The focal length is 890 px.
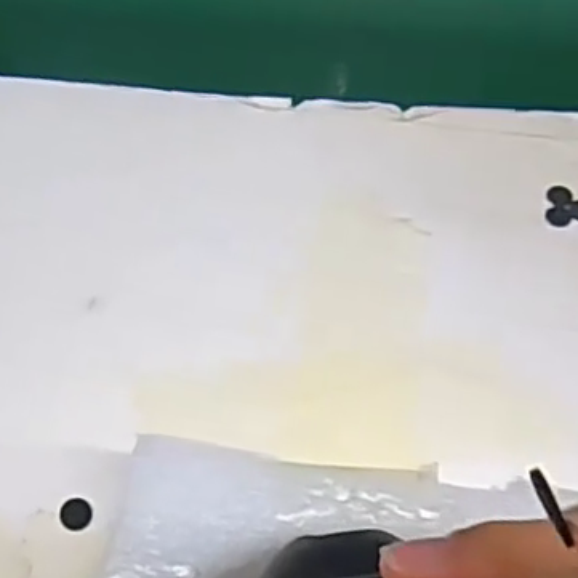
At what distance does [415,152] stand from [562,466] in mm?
135

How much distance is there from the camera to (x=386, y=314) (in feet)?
1.09

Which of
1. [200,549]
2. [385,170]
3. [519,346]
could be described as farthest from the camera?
[385,170]

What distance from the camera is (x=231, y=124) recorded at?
0.38 metres

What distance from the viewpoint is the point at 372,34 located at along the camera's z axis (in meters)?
1.31

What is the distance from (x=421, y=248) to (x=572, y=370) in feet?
0.22

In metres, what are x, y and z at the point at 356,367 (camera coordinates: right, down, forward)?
(0.023, 0.027, 0.323)

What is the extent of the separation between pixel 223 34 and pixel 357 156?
1.02 metres

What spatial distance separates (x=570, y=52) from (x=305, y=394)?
112.6 centimetres

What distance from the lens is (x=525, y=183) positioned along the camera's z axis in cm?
36.5

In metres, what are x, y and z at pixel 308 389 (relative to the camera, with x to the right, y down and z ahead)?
(0.006, 0.035, 0.318)

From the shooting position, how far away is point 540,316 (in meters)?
0.33

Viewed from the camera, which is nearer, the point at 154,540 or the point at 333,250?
the point at 154,540

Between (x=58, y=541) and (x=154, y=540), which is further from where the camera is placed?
(x=58, y=541)

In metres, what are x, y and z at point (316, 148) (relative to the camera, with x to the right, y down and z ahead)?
(0.011, -0.060, 0.375)

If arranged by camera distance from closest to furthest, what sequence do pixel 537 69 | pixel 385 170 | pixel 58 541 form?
pixel 58 541 → pixel 385 170 → pixel 537 69

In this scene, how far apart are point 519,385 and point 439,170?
0.309 ft

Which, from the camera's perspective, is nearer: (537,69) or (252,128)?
(252,128)

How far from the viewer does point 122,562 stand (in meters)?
0.25

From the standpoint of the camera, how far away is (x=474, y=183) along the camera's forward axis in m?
0.36

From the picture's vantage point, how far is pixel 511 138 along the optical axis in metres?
0.37

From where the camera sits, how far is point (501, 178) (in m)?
0.36

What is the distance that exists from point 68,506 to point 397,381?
0.397 feet
